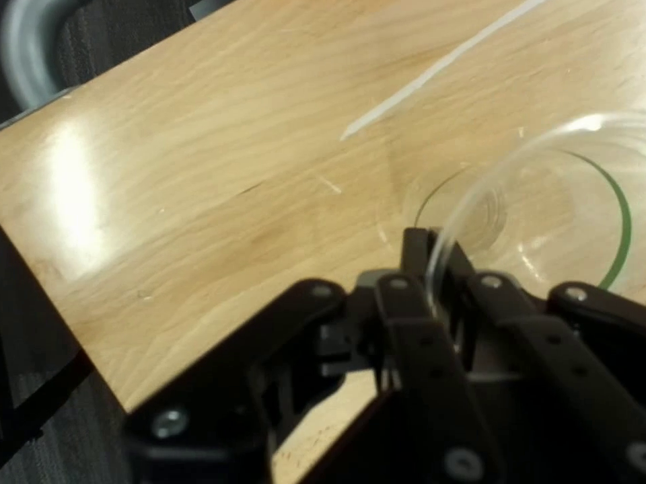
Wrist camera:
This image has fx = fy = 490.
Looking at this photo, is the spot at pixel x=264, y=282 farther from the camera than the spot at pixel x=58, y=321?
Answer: No.
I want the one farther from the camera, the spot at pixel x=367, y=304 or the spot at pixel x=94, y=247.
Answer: The spot at pixel x=94, y=247.
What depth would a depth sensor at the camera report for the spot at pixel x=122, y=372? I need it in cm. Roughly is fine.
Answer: 25 centimetres.
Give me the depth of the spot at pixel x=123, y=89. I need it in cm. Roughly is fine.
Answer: 23 centimetres.
